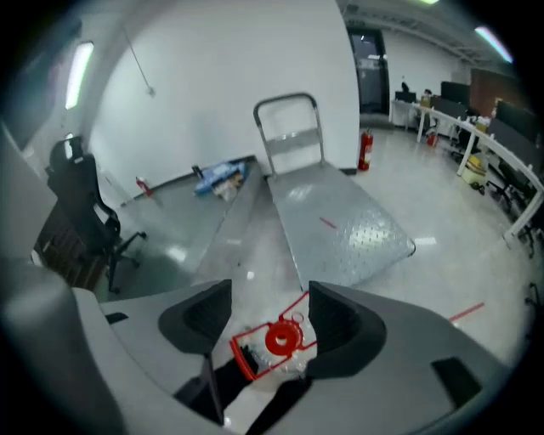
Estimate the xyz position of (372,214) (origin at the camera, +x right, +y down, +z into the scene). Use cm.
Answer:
(58.0, -2.4, 62.9)

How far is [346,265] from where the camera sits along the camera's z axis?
50.1cm

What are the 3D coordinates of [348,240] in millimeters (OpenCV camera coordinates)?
(381, 105, 575)

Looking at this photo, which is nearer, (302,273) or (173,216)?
(302,273)

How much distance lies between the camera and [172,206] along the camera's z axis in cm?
118.0

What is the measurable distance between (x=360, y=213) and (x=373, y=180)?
76.5cm

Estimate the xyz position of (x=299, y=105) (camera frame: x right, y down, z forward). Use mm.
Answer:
(228, -925, 839)

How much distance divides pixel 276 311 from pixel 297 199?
0.714 m

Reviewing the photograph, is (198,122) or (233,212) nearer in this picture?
(233,212)

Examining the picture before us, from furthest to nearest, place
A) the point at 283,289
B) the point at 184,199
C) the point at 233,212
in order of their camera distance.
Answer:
the point at 184,199, the point at 233,212, the point at 283,289

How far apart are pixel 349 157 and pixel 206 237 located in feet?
4.649

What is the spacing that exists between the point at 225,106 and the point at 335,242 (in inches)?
54.43

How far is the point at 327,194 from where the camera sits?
0.837 metres

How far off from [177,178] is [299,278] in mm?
2112

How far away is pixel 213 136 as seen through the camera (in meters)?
1.139

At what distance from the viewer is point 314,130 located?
2.976 feet

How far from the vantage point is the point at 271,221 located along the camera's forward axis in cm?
105.9

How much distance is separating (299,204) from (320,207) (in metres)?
0.144

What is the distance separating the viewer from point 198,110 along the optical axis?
927mm

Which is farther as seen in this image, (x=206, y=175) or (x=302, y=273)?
(x=206, y=175)

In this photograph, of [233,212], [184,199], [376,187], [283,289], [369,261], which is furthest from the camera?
[184,199]

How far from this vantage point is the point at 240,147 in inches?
47.76

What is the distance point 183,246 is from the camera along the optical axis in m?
0.721
